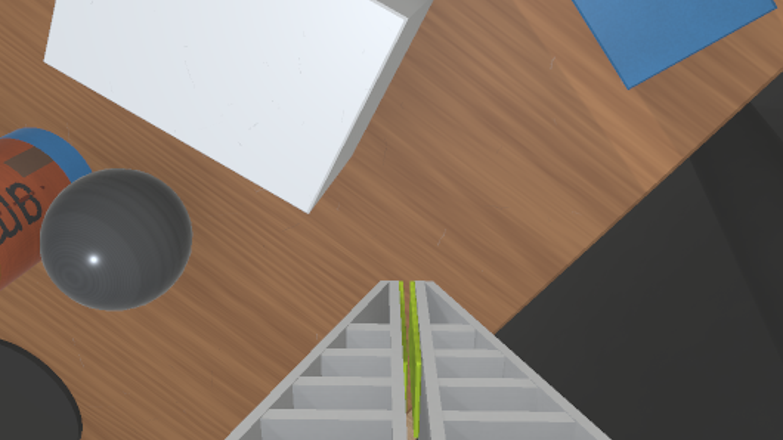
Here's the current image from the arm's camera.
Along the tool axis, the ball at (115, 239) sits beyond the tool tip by 14 centimeters.
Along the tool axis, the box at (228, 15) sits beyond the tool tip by 12 centimeters.
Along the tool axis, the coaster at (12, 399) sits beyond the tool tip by 23 centimeters.
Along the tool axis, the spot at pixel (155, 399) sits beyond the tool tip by 21 centimeters.
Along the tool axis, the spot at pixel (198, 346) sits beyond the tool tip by 20 centimeters.
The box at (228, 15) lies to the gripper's left.
